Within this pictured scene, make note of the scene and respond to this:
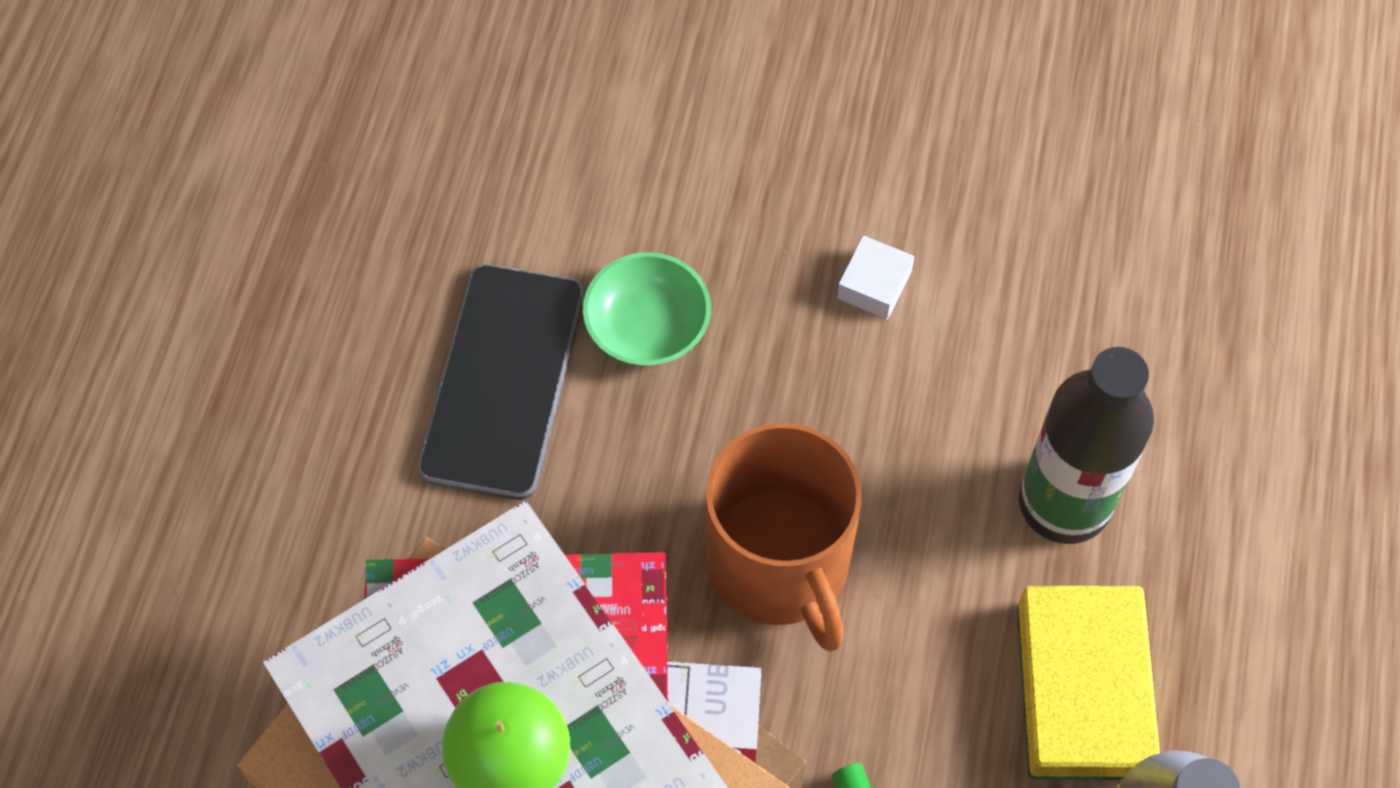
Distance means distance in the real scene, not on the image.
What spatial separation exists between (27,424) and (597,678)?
44.2cm

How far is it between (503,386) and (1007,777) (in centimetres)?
38.3

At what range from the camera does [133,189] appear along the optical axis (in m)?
1.313

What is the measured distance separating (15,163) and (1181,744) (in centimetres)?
82.3

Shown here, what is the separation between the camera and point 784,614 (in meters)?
1.167

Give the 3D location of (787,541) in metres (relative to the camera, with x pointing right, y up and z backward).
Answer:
(0.052, -0.088, -1.202)

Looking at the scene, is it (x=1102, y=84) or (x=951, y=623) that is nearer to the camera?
(x=951, y=623)

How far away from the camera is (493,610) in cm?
103.3

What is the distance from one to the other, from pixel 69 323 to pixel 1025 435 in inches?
23.72

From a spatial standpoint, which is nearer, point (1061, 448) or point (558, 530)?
point (1061, 448)

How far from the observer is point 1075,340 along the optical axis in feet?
4.155

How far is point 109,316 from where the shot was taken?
1272mm

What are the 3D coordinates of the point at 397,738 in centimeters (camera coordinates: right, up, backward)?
(-15.1, -17.2, -100.3)

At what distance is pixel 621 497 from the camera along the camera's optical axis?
121.9 centimetres

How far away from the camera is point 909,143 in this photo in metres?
1.330

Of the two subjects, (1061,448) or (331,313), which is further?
(331,313)

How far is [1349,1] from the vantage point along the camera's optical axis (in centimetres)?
138.2
